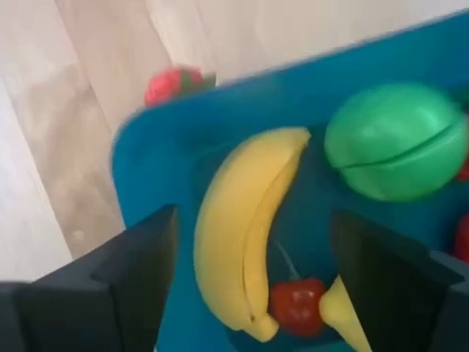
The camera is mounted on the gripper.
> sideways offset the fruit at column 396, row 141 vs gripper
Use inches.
2.2 right
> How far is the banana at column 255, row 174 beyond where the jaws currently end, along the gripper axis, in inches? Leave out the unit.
0.9
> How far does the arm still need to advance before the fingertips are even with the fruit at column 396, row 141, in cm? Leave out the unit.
2.1
